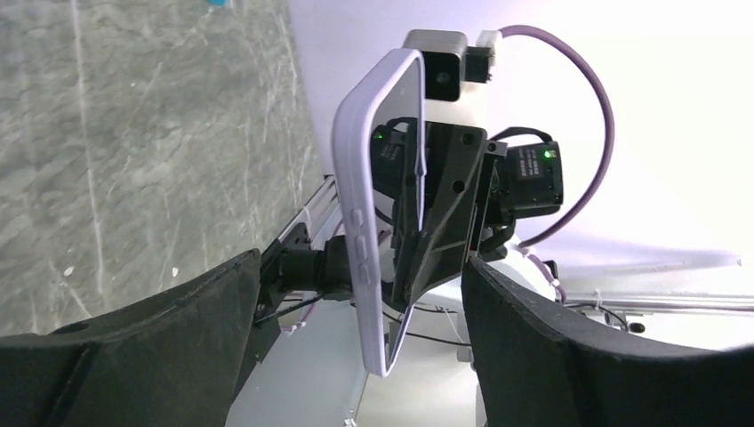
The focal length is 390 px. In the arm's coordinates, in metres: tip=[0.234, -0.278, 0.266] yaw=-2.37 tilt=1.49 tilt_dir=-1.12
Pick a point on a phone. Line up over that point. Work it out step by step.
Phone: pixel (364, 144)
Going straight down, the gripper lands at: (360, 260)
Error right in the image ~ -0.046 m
Error up in the image ~ 0.023 m
Image right, in the arm's axes = (cos(yaw), sin(yaw)) = (cos(-2.37), sin(-2.37)) = (-0.717, -0.697)
Image up, in the arm's axes = (-sin(yaw), cos(yaw)) = (0.697, -0.717)
Move = error right * image right + error up * image up = -0.046 * (-0.717, -0.697) + 0.023 * (0.697, -0.717) = (0.049, 0.016) m
Goal = tip + move = (0.234, -0.278) + (0.049, 0.016) = (0.283, -0.262) m
Distance to move = sqrt(0.049**2 + 0.016**2) = 0.052 m
Lined up before moving (within 0.02 m)? 0.052 >= 0.02, so no
